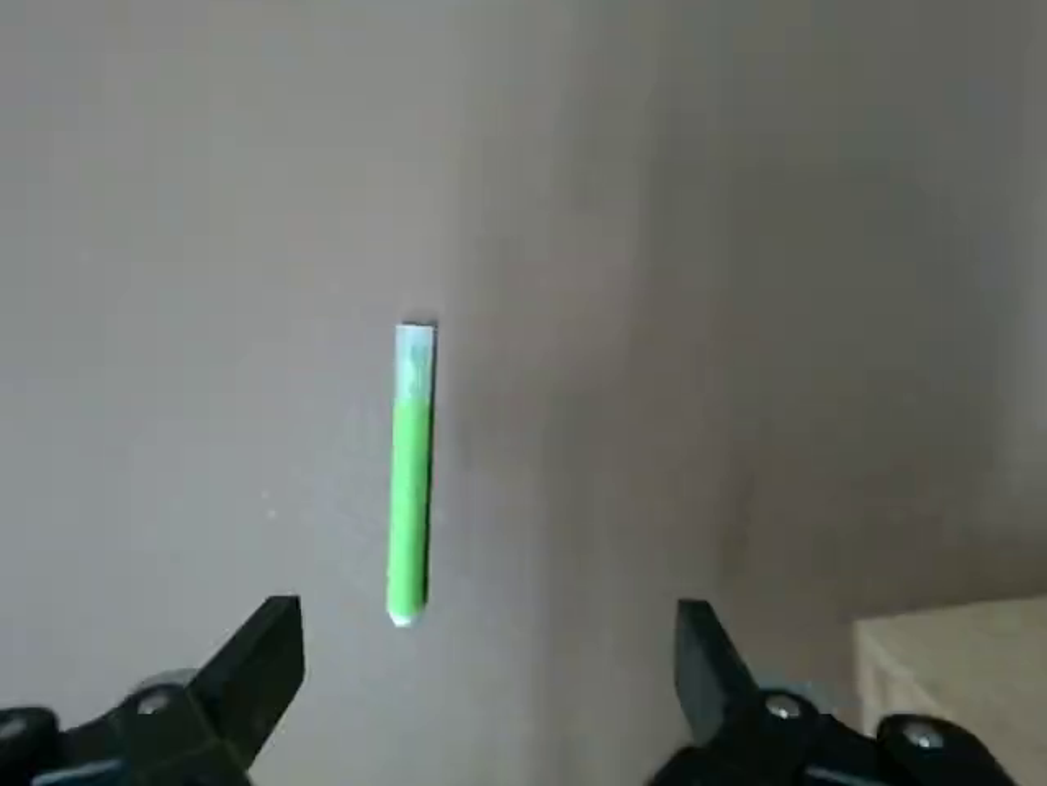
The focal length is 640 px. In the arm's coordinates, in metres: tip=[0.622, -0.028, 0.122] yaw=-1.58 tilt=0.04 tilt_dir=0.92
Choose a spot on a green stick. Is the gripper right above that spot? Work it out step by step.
Green stick: at (416, 339)
Where the gripper would land: (519, 492)
Gap right in the picture ~ -0.042 m
Gap up in the picture ~ 0.065 m
Picture right, in the arm's axes = (cos(yaw), sin(yaw)) = (cos(-1.58), sin(-1.58)) = (-0.009, -1.000)
Picture up, in the arm's axes = (-sin(yaw), cos(yaw)) = (1.000, -0.009)
Move = gap right * picture right + gap up * picture up = -0.042 * (-0.009, -1.000) + 0.065 * (1.000, -0.009) = (0.065, 0.041) m
New position = tip + move = (0.622, -0.028) + (0.065, 0.041) = (0.687, 0.013) m
Distance to move = sqrt(0.065**2 + 0.041**2) = 0.077 m
Lined up (within 0.02 m)? 0.077 >= 0.02, so no
